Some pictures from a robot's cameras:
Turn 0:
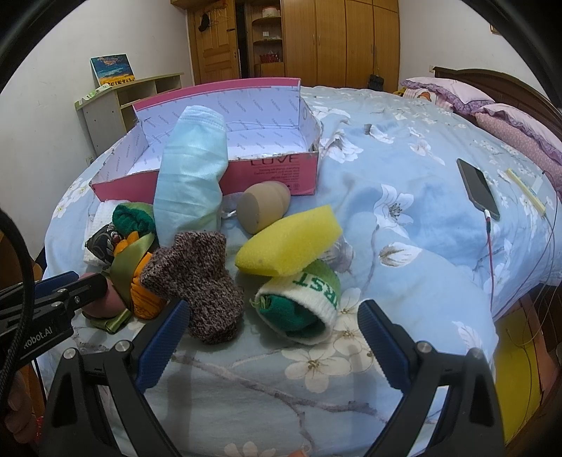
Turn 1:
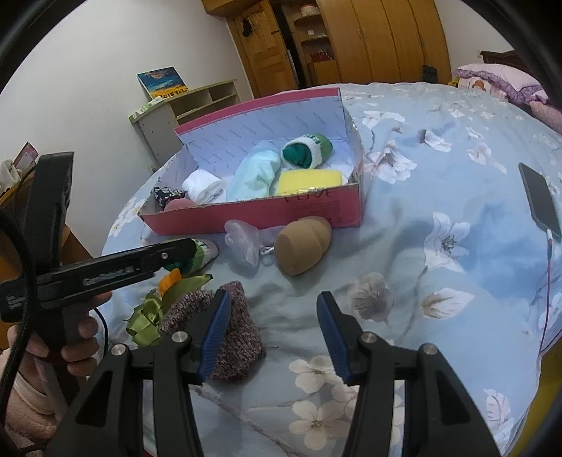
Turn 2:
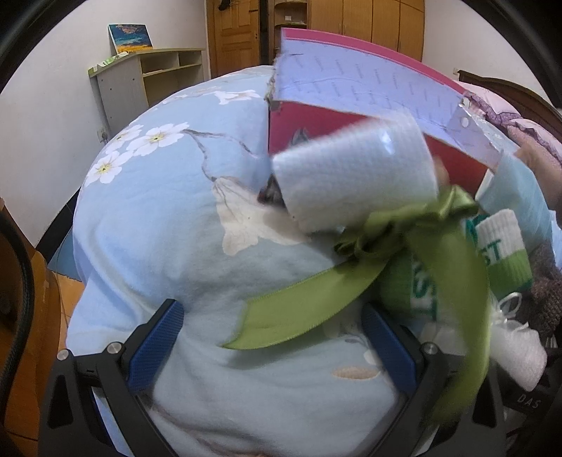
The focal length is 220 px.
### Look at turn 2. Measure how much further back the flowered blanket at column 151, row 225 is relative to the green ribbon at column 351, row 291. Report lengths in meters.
0.035 m.

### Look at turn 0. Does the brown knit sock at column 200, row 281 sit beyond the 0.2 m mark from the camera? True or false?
False.

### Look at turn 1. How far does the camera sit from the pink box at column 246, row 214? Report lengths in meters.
0.205 m.

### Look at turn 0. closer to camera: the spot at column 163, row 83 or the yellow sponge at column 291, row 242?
The yellow sponge at column 291, row 242.

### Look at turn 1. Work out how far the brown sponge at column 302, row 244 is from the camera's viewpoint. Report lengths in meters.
0.166 m.

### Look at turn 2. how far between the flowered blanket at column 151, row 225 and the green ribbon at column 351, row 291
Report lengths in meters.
0.115 m.

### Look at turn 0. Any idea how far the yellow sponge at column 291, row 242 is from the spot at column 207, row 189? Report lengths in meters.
0.082 m.

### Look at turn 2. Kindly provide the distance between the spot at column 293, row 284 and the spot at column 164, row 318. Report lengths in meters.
0.062 m.

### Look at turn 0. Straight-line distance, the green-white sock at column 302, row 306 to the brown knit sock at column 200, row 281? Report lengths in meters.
0.061 m.

